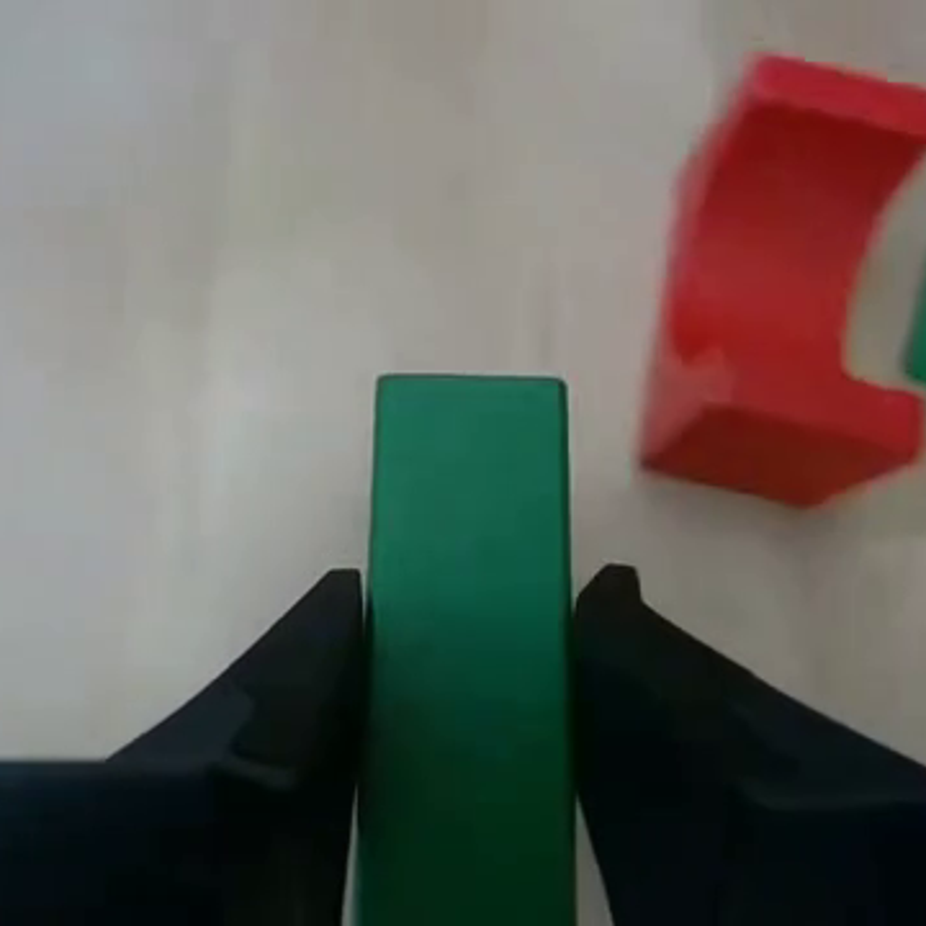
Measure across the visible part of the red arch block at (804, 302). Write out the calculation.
Real size ~ 6.7 cm
Edges: (772, 499), (842, 70)
Apparent size = sqrt((842 - 772)**2 + (499 - 70)**2) = 435 px
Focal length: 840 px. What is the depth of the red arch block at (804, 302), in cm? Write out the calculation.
Depth = focal length * real size / apparent size = 840 * 6.7 / 435 = 12.9 cm
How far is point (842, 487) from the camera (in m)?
0.126
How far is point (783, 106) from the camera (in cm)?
12.6
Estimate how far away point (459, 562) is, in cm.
9.4
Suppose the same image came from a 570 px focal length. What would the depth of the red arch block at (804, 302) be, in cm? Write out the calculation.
Depth = focal length * real size / apparent size = 570 * 6.7 / 435 = 8.8 cm
